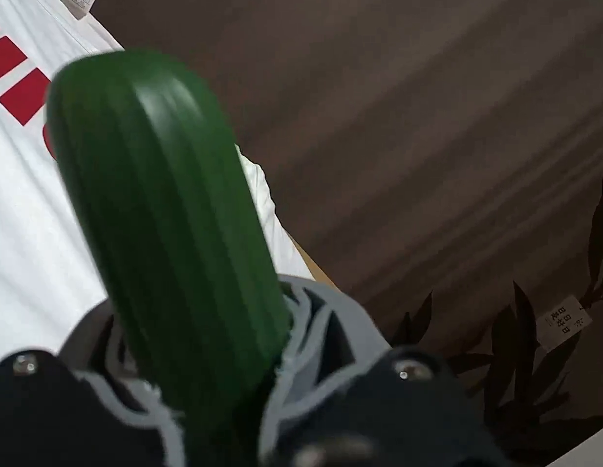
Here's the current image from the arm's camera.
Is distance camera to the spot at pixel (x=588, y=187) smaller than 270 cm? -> yep
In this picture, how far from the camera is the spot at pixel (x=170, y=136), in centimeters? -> 7.4
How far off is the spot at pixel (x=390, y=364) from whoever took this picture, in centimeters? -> 8.7
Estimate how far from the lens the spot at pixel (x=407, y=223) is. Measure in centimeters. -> 125.4
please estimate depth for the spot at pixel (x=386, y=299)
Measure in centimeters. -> 137.2
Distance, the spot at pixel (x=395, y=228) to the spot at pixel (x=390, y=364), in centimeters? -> 119.0
